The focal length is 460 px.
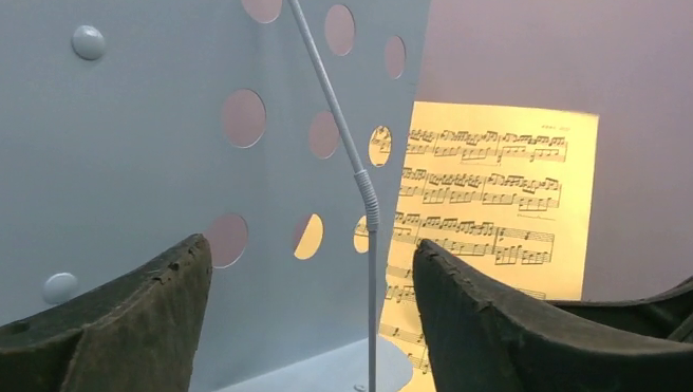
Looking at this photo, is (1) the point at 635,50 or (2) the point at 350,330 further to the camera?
(1) the point at 635,50

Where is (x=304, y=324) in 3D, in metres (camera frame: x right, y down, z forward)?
(-0.019, 0.057, 0.202)

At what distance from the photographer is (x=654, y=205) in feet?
1.466

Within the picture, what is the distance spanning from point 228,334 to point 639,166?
0.440 metres

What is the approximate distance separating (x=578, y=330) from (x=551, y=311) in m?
0.011

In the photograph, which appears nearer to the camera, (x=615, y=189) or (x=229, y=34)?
(x=229, y=34)

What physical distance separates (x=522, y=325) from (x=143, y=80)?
0.115 metres

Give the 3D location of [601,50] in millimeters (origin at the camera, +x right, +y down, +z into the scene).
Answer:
(261, -150, 482)

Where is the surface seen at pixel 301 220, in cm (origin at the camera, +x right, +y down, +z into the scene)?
(-1.9, 1.0, 18.9)

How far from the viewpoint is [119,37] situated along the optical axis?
0.121 m

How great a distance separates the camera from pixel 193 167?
14.6 centimetres

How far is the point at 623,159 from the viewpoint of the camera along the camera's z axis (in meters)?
0.460

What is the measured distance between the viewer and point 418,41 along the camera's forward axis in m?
0.225

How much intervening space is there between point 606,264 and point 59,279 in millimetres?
470

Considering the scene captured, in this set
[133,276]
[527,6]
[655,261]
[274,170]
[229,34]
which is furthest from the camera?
[527,6]

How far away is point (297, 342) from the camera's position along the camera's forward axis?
0.658ft

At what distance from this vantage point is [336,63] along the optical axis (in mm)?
186

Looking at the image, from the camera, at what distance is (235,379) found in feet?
0.581

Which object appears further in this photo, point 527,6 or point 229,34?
point 527,6

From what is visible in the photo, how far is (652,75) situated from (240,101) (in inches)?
18.29

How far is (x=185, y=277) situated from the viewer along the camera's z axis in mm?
122

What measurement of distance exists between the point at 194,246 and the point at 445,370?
0.252 ft

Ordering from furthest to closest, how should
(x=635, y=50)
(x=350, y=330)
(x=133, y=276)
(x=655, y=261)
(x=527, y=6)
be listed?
(x=527, y=6) → (x=635, y=50) → (x=655, y=261) → (x=350, y=330) → (x=133, y=276)
